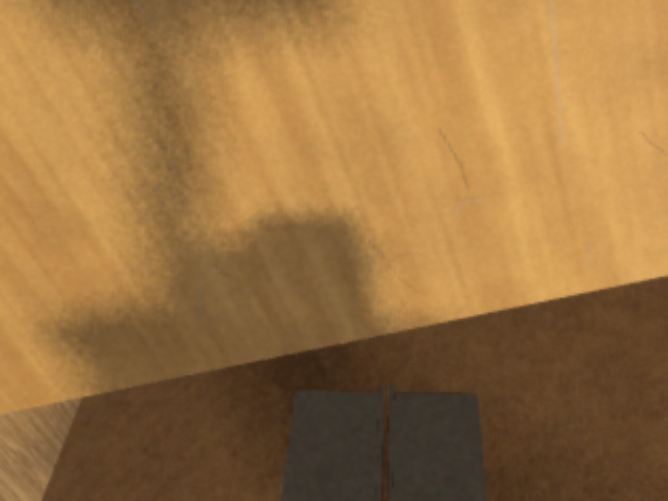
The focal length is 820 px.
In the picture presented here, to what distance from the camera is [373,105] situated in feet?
0.60

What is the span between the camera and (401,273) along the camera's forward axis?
213 millimetres

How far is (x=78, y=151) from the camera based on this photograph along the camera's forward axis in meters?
0.20

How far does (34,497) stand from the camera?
1550 mm

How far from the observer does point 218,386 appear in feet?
2.27

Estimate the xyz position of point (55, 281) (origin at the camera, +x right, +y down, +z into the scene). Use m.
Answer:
(-0.073, 0.008, 0.223)

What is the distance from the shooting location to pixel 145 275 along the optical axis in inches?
8.63

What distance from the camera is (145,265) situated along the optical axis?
0.22m

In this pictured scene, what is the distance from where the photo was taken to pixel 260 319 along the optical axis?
22.7cm

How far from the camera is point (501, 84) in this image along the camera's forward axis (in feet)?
0.58
